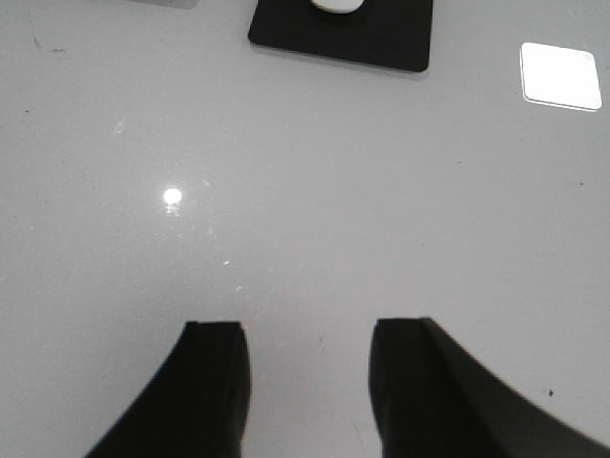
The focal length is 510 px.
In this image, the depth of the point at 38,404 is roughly 305 mm.
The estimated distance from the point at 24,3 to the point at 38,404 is 357 mm.
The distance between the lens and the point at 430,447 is 79 mm.
